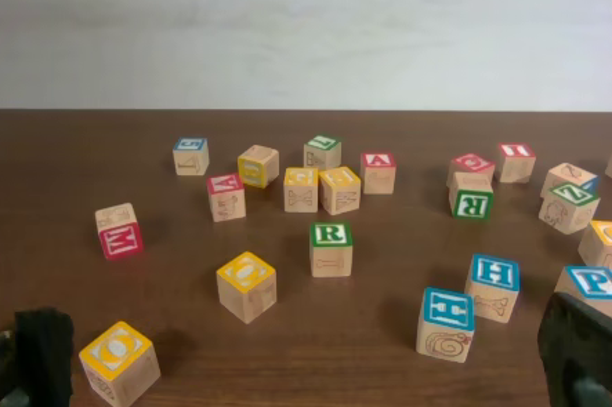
- Width of the cube located at (120, 367) please. [millimetres] Just the number.
= 39
- Guess how far the cube located at (120, 367) is from the lens. [millimetres] Just the number.
= 243
